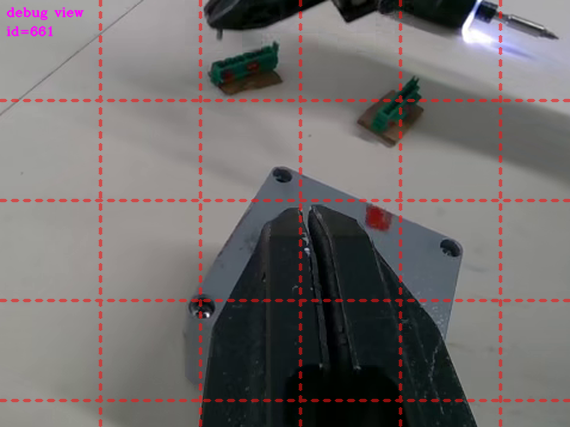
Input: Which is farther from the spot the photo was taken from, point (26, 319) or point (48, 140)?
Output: point (48, 140)
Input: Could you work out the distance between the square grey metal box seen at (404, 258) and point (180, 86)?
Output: 171 millimeters
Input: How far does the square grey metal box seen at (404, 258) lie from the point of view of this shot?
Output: 159 millimeters
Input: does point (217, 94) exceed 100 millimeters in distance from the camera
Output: yes
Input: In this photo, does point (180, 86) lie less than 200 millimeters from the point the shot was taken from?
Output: no
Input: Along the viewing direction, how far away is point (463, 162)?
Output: 272 millimeters
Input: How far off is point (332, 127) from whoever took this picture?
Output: 268 millimeters
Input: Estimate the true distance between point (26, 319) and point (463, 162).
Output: 233 millimeters
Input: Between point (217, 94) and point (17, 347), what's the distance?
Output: 165 millimeters
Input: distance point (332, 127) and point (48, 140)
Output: 152 millimeters
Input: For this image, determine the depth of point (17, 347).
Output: 164 millimeters
